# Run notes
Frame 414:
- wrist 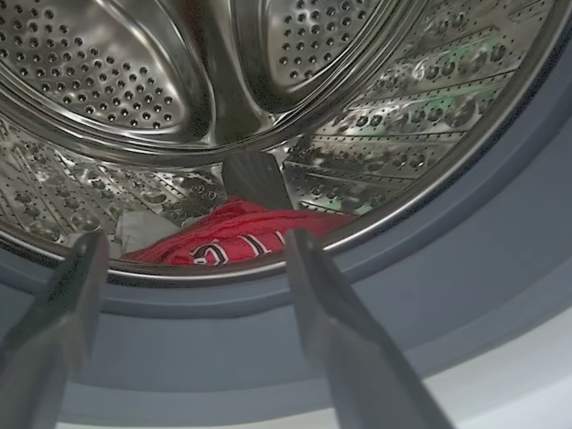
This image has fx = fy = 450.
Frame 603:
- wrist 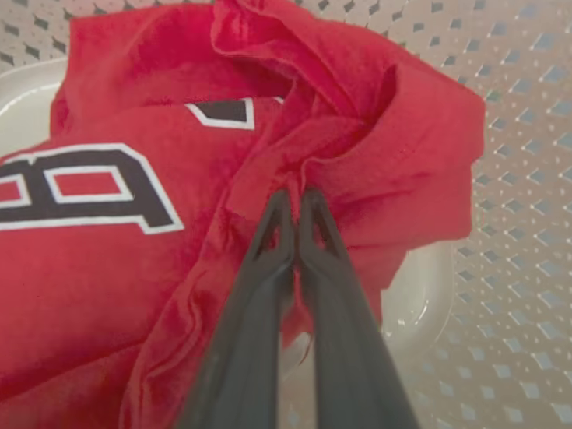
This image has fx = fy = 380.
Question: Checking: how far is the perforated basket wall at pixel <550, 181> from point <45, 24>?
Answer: about 0.224 m

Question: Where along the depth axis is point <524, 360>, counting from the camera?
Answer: about 0.168 m

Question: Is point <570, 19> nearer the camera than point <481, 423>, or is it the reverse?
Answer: point <570, 19>

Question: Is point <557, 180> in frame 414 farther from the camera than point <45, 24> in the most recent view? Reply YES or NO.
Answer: YES

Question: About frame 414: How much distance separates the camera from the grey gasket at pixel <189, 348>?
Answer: about 0.227 m

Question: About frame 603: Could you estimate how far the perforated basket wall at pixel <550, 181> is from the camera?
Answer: about 0.151 m

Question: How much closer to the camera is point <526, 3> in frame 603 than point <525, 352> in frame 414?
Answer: 0.110 m

